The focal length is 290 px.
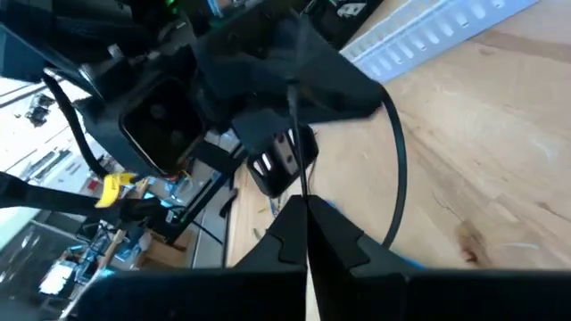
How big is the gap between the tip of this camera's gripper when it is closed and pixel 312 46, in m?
0.07

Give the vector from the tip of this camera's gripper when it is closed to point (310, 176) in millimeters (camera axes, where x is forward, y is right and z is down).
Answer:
(263, 25, 3)

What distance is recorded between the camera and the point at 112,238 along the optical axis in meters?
2.71

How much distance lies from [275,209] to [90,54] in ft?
0.93

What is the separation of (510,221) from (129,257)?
151.42 inches

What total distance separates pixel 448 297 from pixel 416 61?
1.082ft

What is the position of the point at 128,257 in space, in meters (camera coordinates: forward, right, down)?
(3.321, -1.789, 1.135)

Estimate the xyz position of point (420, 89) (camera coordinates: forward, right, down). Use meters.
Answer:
(0.292, 0.140, -0.071)

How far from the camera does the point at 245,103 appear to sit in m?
0.16

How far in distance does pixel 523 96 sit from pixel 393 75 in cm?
15.5

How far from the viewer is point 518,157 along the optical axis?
0.18 metres

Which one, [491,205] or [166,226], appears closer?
[491,205]

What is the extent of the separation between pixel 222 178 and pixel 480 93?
53.1 centimetres

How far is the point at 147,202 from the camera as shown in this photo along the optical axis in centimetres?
69.7

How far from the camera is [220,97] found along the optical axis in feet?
0.53

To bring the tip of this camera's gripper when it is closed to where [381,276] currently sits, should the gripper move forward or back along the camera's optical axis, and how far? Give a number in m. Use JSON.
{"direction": "back", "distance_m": 0.060}

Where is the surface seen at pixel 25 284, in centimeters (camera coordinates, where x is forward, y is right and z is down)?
(279.1, -251.4, 122.6)

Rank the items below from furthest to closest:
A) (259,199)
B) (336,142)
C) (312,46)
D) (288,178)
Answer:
(259,199) > (336,142) > (288,178) > (312,46)

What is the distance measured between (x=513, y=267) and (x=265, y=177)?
15.3 cm

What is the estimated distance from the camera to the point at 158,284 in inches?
1.35

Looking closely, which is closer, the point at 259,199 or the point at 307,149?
the point at 307,149

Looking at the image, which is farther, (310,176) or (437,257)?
(310,176)

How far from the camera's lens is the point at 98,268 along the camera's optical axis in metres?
2.40

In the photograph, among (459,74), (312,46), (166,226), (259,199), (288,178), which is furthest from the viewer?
(166,226)

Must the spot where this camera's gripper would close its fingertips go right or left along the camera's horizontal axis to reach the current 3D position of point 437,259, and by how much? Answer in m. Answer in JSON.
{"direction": "right", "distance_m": 0.089}

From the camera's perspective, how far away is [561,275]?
36mm

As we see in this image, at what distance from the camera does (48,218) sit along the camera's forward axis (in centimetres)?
337.0
